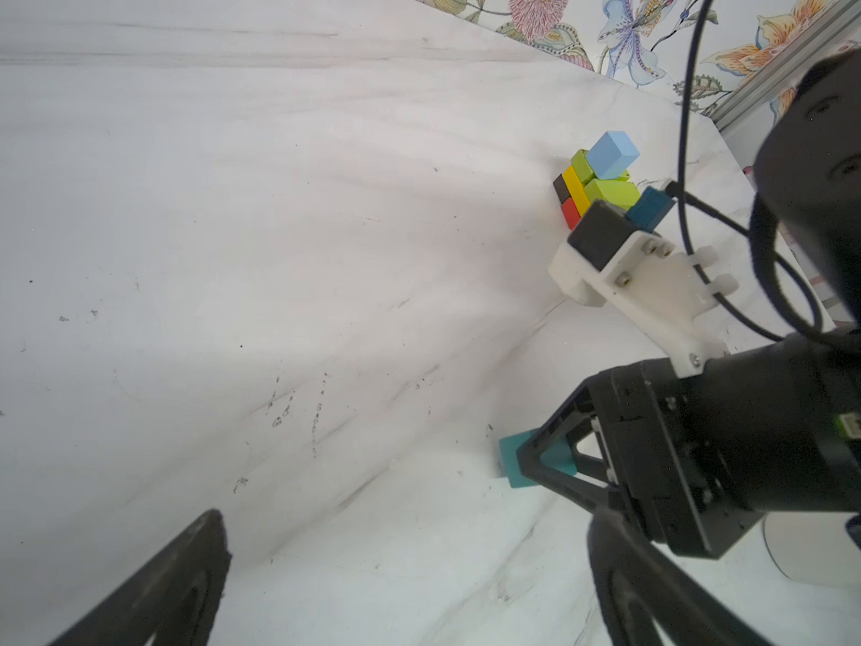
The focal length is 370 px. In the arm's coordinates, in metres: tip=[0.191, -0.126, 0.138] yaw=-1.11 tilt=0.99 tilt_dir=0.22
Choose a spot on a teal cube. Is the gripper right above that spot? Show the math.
Teal cube: at (512, 462)
Going straight down, the gripper lands at: (323, 532)
Offset right in the image ~ 0.111 m
Offset up in the image ~ 0.035 m
Image right, in the arm's axes = (cos(yaw), sin(yaw)) = (cos(-1.11), sin(-1.11)) = (0.445, -0.896)
Image up, in the arm's axes = (-sin(yaw), cos(yaw)) = (0.896, 0.445)
Move = offset right * image right + offset up * image up = 0.111 * (0.445, -0.896) + 0.035 * (0.896, 0.445) = (0.081, -0.084) m
New position = tip + move = (0.191, -0.126) + (0.081, -0.084) = (0.272, -0.210) m
Distance to move = sqrt(0.081**2 + (-0.084)**2) = 0.117 m
Lined up (within 0.02 m)? 0.117 >= 0.02, so no
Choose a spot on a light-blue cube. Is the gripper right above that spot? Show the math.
Light-blue cube: at (613, 152)
Going straight down, the gripper lands at: (323, 532)
Offset right in the image ~ 0.232 m
Offset up in the image ~ 0.294 m
Image right, in the arm's axes = (cos(yaw), sin(yaw)) = (cos(-1.11), sin(-1.11)) = (0.445, -0.896)
Image up, in the arm's axes = (-sin(yaw), cos(yaw)) = (0.896, 0.445)
Move = offset right * image right + offset up * image up = 0.232 * (0.445, -0.896) + 0.294 * (0.896, 0.445) = (0.367, -0.077) m
New position = tip + move = (0.191, -0.126) + (0.367, -0.077) = (0.558, -0.203) m
Distance to move = sqrt(0.367**2 + (-0.077)**2) = 0.375 m
Lined up (within 0.02 m)? 0.375 >= 0.02, so no
